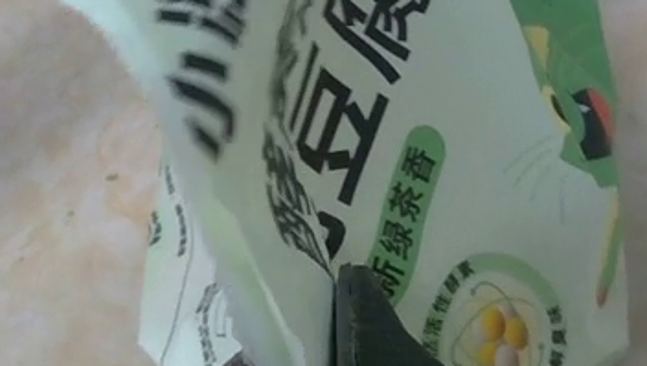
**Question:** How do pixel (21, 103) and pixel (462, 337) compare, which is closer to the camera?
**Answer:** Pixel (462, 337).

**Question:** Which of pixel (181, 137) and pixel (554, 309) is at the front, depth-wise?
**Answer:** Pixel (181, 137).

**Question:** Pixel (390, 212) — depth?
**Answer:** 16.3 cm.

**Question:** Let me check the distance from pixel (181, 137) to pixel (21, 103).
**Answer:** 40.9 cm.

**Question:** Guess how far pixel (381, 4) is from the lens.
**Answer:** 16.0 cm.

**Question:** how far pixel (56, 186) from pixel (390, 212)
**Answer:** 30.6 cm.

